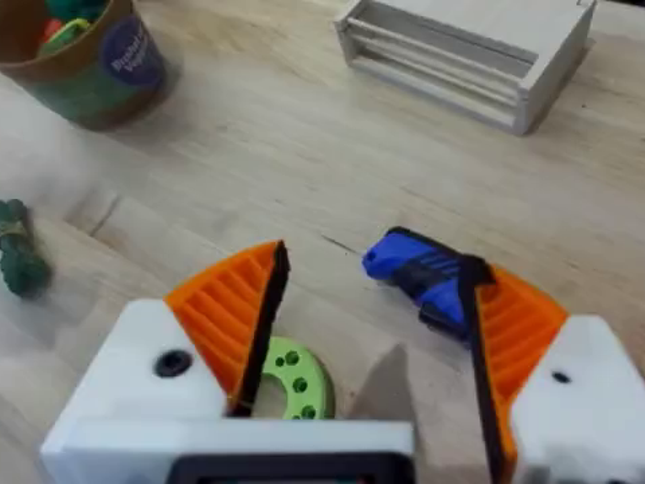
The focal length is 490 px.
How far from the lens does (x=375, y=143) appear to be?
16.56 inches

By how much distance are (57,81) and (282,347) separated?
30.8cm

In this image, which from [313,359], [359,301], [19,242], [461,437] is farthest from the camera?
[19,242]

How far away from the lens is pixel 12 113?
1.839 feet

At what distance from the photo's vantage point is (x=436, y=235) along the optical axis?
368mm

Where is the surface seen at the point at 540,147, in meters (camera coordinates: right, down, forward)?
(0.174, -0.076, 0.378)

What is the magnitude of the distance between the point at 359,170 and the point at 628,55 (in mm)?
247

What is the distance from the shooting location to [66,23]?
46.1cm

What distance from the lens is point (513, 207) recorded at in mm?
362

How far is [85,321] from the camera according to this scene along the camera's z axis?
0.42 m

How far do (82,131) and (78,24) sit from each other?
111mm

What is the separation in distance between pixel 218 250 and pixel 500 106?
26.2 cm

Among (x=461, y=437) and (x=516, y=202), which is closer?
(x=461, y=437)

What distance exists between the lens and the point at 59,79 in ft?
1.45

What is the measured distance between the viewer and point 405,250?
1.068 feet

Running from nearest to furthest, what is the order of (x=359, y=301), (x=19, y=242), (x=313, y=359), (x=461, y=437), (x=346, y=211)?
1. (x=461, y=437)
2. (x=313, y=359)
3. (x=359, y=301)
4. (x=346, y=211)
5. (x=19, y=242)

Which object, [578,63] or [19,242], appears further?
[19,242]

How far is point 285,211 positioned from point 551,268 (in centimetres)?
21.2

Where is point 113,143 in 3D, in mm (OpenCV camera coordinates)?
(-205, -98, 501)

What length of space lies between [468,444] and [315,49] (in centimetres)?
38.3

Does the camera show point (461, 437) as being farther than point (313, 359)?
No

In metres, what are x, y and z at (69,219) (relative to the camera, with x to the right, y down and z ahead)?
(-0.232, -0.021, 0.472)

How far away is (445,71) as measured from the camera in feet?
1.35
